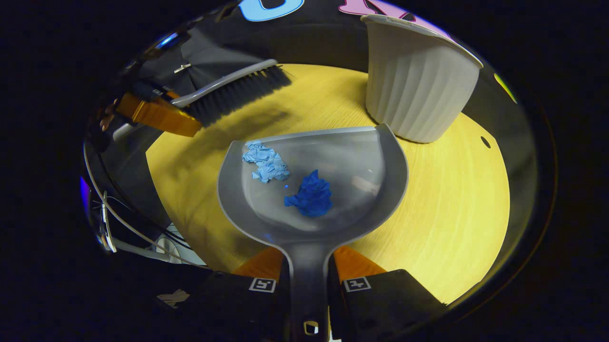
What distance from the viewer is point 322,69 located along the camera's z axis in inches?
18.15

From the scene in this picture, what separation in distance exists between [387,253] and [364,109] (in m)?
0.30

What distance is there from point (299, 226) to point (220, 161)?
0.20 metres

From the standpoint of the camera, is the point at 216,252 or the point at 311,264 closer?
the point at 311,264

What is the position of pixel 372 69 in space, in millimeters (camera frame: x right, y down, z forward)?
(114, -203, 179)

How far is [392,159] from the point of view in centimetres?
14.1

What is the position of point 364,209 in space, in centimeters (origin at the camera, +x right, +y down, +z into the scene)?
(5.9, 3.9, 14.1)

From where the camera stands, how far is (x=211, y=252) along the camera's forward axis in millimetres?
161

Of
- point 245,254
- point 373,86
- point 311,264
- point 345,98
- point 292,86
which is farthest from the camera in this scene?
point 292,86

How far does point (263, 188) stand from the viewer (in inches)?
6.77

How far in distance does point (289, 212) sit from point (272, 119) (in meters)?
0.23

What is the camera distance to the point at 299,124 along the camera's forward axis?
0.27 metres

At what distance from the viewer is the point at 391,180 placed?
0.14 meters

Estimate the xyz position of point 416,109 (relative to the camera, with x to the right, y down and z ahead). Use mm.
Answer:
(164, -111, 160)

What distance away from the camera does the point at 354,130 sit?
0.547ft

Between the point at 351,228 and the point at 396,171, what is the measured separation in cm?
7.7

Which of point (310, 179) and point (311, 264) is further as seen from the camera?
point (310, 179)

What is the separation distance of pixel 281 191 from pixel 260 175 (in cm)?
3.4

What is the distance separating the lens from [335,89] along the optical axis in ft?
1.13

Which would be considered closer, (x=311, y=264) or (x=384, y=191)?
(x=311, y=264)

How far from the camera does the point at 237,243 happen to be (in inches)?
6.60

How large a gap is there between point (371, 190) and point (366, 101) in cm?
22.5

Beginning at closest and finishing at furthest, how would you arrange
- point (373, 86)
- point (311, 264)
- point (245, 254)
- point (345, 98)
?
1. point (311, 264)
2. point (245, 254)
3. point (373, 86)
4. point (345, 98)
